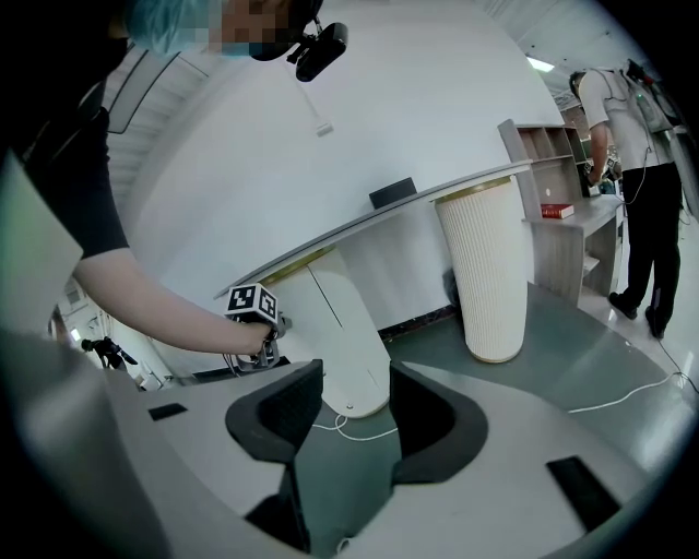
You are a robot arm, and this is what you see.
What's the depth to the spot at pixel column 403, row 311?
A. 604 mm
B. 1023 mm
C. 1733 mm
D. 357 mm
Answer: B. 1023 mm
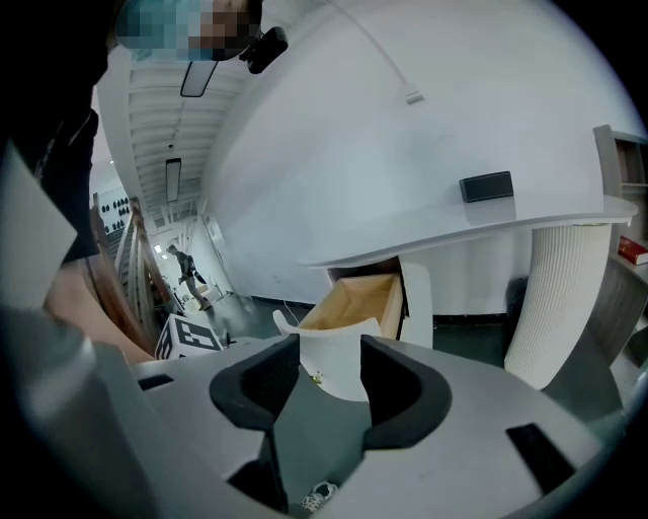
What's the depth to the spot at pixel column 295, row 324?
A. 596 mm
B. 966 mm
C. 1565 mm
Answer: C. 1565 mm
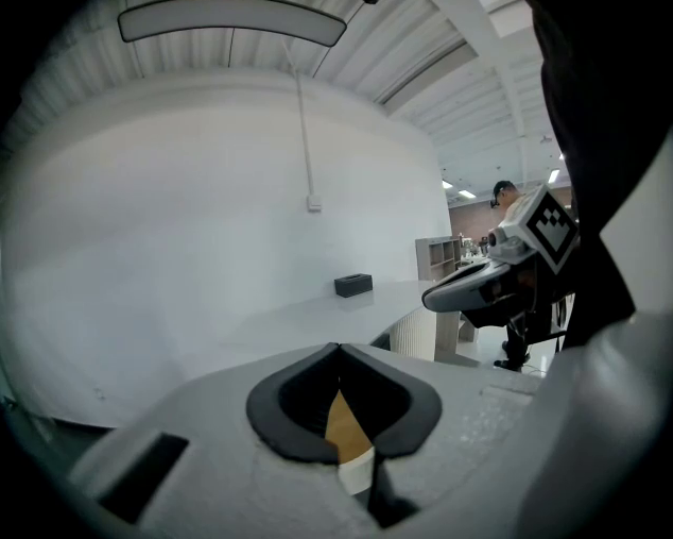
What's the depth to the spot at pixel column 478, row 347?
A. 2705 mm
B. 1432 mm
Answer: B. 1432 mm
